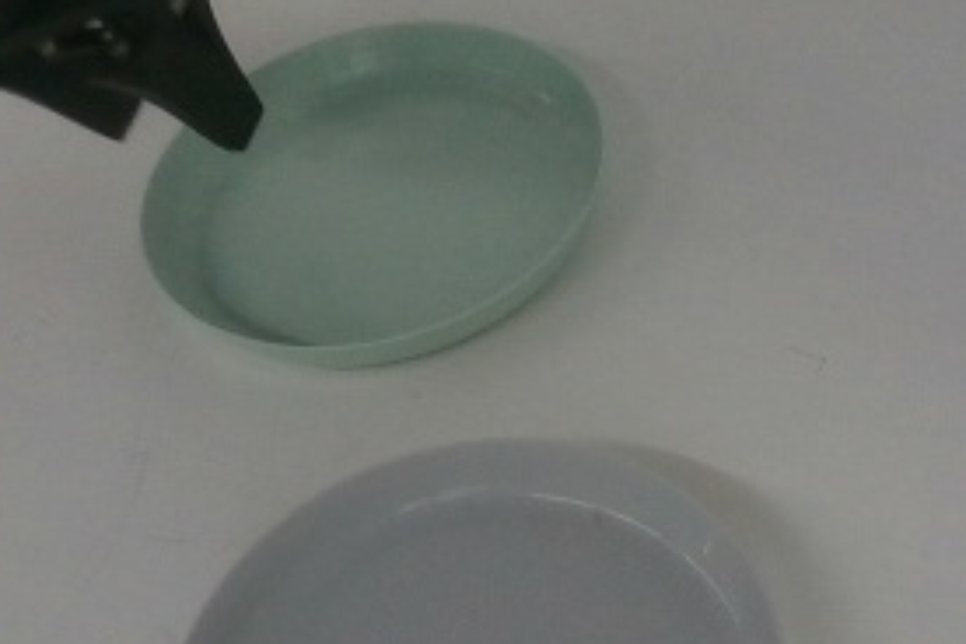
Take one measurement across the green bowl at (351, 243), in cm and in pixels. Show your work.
True size ≈ 18.2 cm
Edges: (156, 269), (598, 122)
Size in the image = sqrt((598 - 156)^2 + (269 - 122)^2) = 466 px
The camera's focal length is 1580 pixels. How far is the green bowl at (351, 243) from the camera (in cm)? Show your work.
Depth = focal length * true size / size in the image = 1580 * 18.2 / 466 = 61.7 cm
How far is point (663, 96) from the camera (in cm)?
64.4
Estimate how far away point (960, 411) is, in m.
0.519
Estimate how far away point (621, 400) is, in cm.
54.7
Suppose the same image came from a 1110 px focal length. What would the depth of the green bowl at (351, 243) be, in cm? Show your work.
Depth = focal length * true size / size in the image = 1110 * 18.2 / 466 = 43.4 cm
